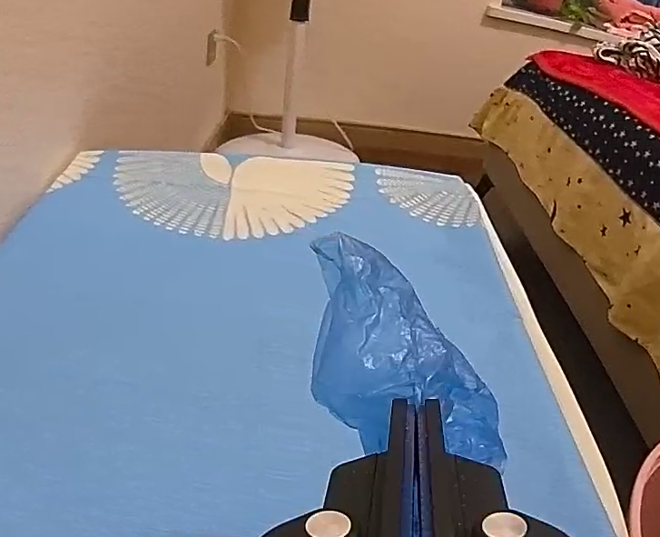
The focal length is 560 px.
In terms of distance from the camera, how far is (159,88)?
0.94 metres

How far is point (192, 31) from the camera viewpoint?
1.11 metres

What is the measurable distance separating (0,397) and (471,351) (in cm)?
32.4

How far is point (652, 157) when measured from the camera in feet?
2.05

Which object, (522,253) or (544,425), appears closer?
(544,425)

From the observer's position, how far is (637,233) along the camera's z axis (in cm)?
63.0

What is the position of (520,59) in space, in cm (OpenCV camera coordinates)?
(57.4, -65.5, 158.5)

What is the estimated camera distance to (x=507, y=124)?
1.17 m

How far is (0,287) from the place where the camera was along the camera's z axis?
0.40m

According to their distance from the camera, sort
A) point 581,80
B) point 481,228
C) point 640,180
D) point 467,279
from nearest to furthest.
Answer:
point 467,279, point 481,228, point 640,180, point 581,80

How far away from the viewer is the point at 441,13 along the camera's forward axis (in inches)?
59.25

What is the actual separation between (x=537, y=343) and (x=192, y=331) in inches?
9.90

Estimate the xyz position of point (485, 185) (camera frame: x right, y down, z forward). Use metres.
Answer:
(0.389, -0.211, 1.371)

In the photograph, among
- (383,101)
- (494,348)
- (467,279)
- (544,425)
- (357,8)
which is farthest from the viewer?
(383,101)

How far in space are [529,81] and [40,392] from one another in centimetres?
110.0

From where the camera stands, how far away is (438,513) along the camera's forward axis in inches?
3.33

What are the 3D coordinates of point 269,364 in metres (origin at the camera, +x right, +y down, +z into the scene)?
(-0.041, 0.063, 0.368)

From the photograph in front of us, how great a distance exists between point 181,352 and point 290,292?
0.354 feet

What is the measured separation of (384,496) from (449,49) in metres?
1.67

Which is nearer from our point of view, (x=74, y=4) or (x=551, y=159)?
(x=74, y=4)

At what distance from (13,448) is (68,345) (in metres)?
0.10

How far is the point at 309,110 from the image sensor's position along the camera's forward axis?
5.404 ft

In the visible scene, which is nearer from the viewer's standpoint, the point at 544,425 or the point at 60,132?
the point at 544,425
